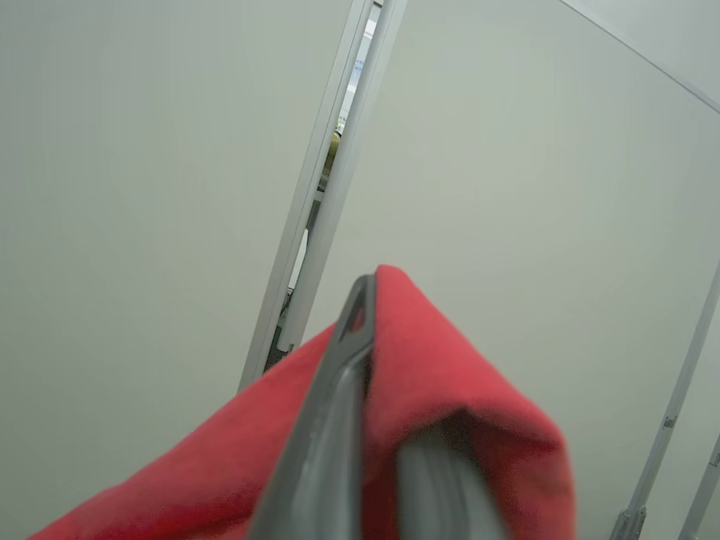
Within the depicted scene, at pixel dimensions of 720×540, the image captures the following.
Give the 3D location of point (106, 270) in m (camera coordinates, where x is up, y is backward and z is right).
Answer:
(0.000, -0.508, -0.342)

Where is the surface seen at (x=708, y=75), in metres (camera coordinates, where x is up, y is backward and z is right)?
(0.480, -0.804, 0.856)

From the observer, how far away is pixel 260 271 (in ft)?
1.908

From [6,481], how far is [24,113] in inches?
19.34

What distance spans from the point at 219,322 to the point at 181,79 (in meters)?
0.346

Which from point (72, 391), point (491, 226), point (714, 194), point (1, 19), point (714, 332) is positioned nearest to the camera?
point (1, 19)

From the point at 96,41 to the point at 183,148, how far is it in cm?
15.7

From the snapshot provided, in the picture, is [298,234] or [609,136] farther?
[609,136]

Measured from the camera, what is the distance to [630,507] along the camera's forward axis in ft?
2.858

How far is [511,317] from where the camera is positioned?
0.770 m

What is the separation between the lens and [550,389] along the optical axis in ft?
2.782

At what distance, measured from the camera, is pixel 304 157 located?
22.49 inches

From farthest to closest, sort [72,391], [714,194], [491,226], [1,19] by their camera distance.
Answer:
1. [714,194]
2. [491,226]
3. [72,391]
4. [1,19]

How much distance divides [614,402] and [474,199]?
2.385 ft

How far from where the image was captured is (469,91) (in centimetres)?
63.0

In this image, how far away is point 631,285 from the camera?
886 millimetres

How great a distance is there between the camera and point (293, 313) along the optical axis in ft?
2.007

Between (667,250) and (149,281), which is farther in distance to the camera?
(667,250)

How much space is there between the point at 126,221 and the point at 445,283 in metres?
0.524

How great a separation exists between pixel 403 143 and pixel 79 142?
0.456 metres

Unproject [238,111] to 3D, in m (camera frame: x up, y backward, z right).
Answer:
(0.227, -0.529, -0.173)

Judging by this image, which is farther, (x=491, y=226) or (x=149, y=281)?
(x=491, y=226)

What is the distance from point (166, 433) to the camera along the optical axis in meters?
0.572
